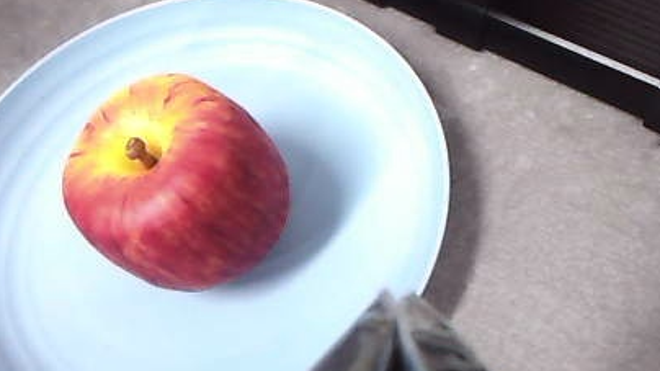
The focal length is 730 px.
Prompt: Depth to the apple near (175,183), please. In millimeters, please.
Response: Approximately 226 mm.

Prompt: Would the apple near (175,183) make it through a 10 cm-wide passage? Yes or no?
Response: yes

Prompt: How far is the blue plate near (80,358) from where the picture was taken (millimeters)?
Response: 271 mm.

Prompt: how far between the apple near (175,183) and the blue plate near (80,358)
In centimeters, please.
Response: I get 9.2 cm.

